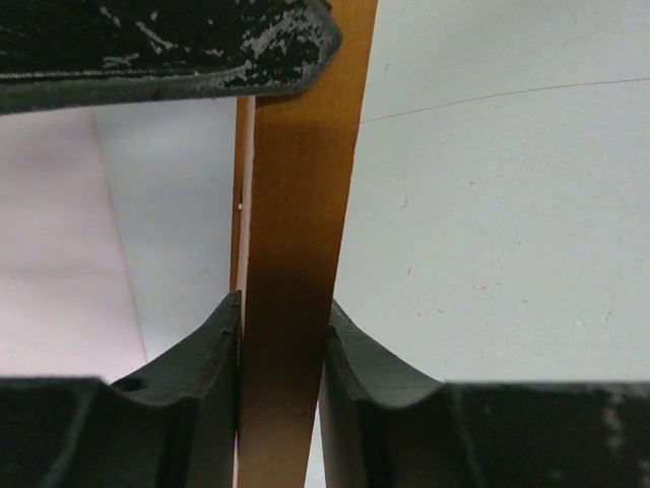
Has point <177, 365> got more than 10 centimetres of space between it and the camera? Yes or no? No
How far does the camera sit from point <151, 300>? About 61.1 centimetres
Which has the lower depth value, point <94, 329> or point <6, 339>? Point <6, 339>
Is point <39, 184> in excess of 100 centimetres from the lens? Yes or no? No
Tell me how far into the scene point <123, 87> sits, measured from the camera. About 6.4 centimetres
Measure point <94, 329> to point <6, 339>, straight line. About 11.2 centimetres
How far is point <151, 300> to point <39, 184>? About 21.3 centimetres
